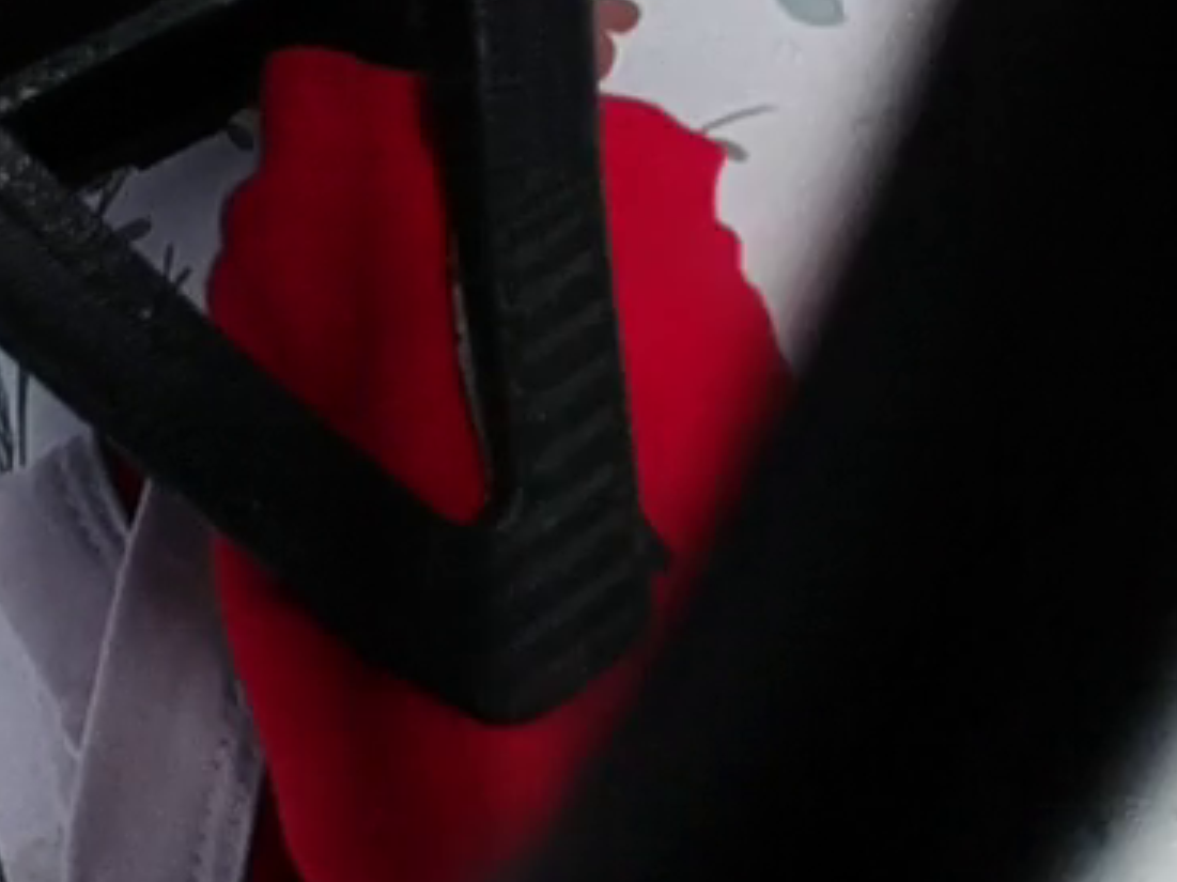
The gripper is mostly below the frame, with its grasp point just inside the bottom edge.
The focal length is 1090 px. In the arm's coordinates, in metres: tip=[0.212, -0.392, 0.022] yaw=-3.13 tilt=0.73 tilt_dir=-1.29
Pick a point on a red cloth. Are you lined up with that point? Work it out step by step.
Red cloth: at (405, 800)
Spot straight below the gripper: (505, 858)
Offset right in the image ~ -0.002 m
Offset up in the image ~ 0.010 m
Image right, in the arm's axes = (cos(yaw), sin(yaw)) = (cos(-3.13), sin(-3.13)) = (-1.000, -0.012)
Image up, in the arm's axes = (-sin(yaw), cos(yaw)) = (0.012, -1.000)
Move = offset right * image right + offset up * image up = -0.002 * (-1.000, -0.012) + 0.010 * (0.012, -1.000) = (0.002, -0.010) m
Goal = tip + move = (0.212, -0.392) + (0.002, -0.010) = (0.214, -0.402) m
Length of the move = sqrt(0.002**2 + (-0.010)**2) = 0.010 m
Lined up (within 0.02 m)? 0.010 < 0.02, so yes
